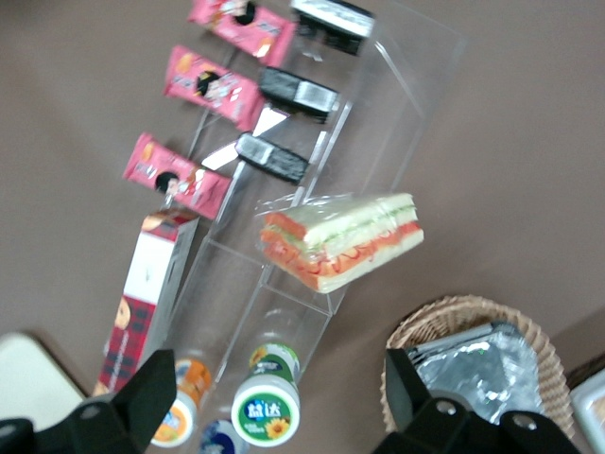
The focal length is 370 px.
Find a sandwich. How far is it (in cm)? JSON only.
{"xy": [340, 241], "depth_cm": 26.0}
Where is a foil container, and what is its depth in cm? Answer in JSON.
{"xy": [486, 374], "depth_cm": 47.5}
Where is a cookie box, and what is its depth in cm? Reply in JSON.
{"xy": [142, 303], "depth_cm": 40.4}
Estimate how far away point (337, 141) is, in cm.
48.2
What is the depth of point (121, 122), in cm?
48.7
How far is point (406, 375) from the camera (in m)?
0.12
